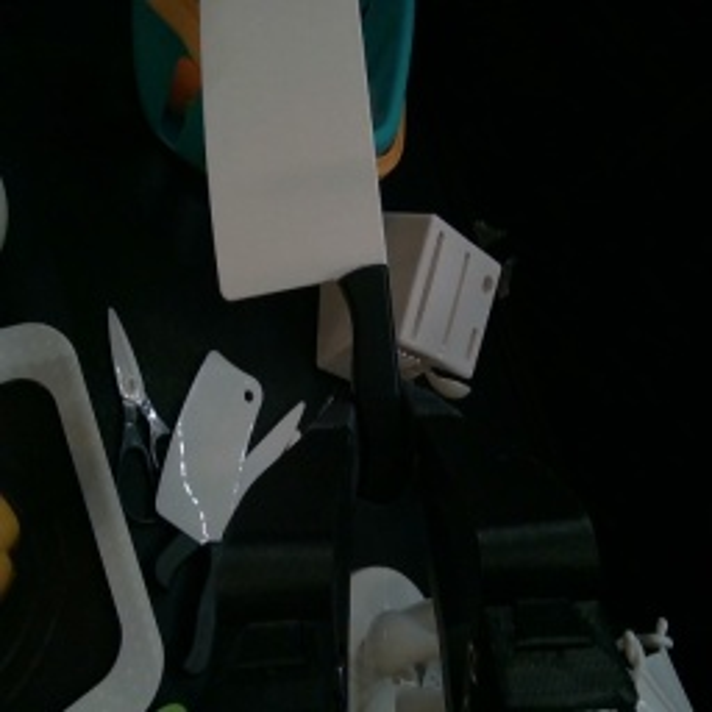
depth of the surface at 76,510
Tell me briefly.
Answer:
The surface at 76,510 sits about 20.9 cm away.
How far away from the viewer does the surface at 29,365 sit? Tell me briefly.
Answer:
That's 21.0 cm.
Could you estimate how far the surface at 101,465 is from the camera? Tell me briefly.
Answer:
Estimated at 21.8 cm.
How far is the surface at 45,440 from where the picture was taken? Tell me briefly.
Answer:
20.9 cm or so.
